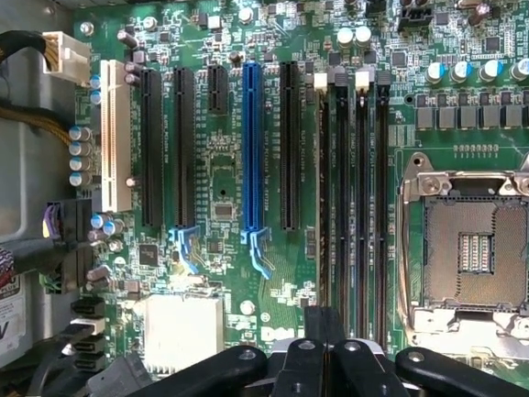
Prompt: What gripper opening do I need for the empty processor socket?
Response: 48 mm.

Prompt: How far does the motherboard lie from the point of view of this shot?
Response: 207 mm.

